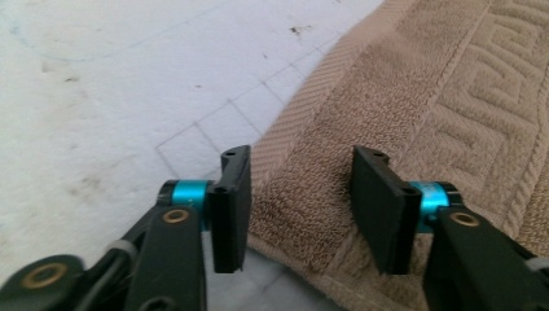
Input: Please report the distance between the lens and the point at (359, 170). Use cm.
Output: 9
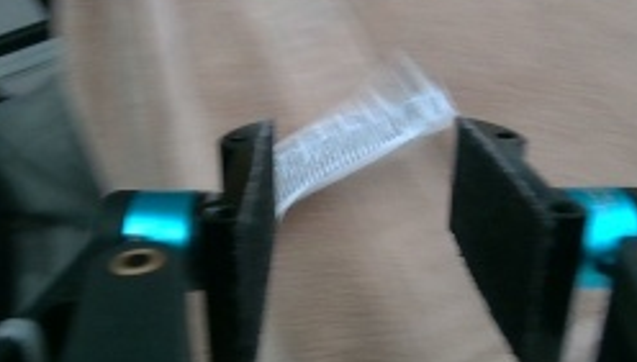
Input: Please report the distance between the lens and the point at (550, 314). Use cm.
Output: 8
